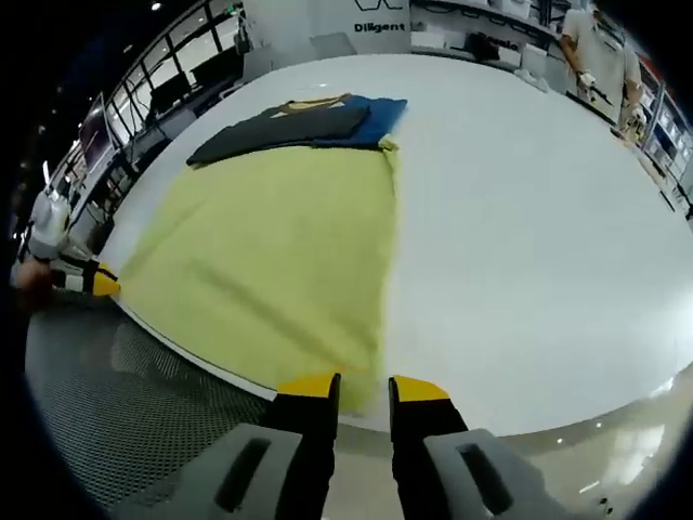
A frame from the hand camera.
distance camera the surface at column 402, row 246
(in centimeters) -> Maybe 15.9 cm.
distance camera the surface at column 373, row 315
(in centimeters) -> Maybe 13.7 cm.
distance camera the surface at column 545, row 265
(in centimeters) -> Maybe 13.6 cm.
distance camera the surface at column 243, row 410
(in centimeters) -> Maybe 11.5 cm.
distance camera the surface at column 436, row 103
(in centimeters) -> Maybe 28.8 cm.
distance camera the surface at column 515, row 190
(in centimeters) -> Maybe 17.6 cm.
